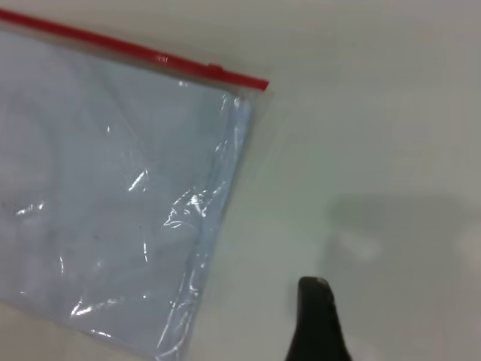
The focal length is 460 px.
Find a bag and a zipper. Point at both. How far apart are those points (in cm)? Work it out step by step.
Bag: pixel (113, 189), depth ~ 37.3 cm
Zipper: pixel (128, 49), depth ~ 38.5 cm
Offset in the image plane ~ 11.7 cm
Depth offset = 38.5 - 37.3 = 1.2 cm
Distance = sqrt(offset in the image plane**2 + depth offset**2) = sqrt(11.7**2 + 1.2**2) = 11.8 cm
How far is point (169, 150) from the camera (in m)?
0.37
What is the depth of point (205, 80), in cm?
36.9
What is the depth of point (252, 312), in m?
0.35
